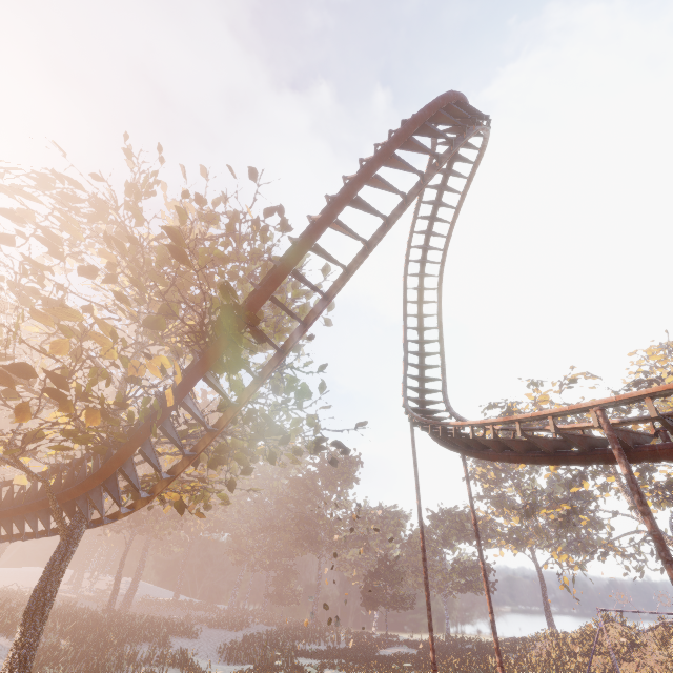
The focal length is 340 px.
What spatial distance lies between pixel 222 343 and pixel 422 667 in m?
36.6

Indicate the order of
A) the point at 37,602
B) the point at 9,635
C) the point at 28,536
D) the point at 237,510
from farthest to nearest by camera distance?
the point at 237,510 → the point at 9,635 → the point at 28,536 → the point at 37,602

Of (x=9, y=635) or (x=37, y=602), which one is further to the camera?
(x=9, y=635)

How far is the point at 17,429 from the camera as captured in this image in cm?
842

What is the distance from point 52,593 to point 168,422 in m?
5.70

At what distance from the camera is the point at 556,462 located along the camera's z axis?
27.7ft

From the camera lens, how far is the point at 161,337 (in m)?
9.73

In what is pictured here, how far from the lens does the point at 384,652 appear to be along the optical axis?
121ft

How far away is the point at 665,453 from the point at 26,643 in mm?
15474

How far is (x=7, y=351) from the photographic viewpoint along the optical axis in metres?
34.8

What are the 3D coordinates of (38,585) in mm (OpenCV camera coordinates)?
(-8146, 6796, 9195)

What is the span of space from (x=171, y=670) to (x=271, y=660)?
8.05 metres

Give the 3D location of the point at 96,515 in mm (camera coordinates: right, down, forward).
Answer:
(-29143, 21745, 40812)

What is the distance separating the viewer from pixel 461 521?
57938 mm

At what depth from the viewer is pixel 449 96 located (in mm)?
10883

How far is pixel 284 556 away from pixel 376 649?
4138cm

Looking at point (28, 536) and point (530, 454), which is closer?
point (530, 454)

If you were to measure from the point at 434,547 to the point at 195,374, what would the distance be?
66.6 m

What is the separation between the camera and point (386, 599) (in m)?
41.3

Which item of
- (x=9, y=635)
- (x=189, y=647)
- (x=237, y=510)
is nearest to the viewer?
(x=9, y=635)

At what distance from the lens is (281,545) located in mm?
77188

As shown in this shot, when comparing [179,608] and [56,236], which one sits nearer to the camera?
[56,236]

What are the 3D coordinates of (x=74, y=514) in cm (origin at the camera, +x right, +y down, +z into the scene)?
(-846, 575, 1085)
